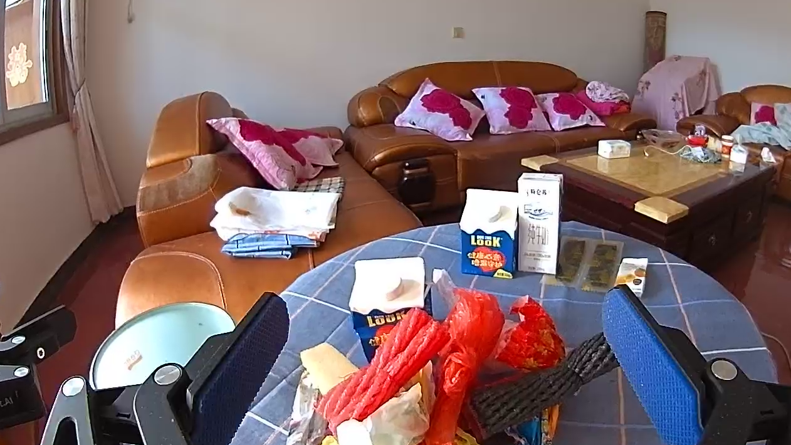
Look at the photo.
How wide does the hand have to open to take the blue milk carton located at (x=489, y=211) (millimetres)? Roughly is fine.

Approximately 71 mm.

In the real world, how long is the blue milk carton located at (x=489, y=211) (millimetres)? Roughly is fine.

About 113 mm.

How far does the camera sit from the blue milk carton located at (x=489, y=211) (millimetres)? Roughly is fine.

I'd say 483 mm.

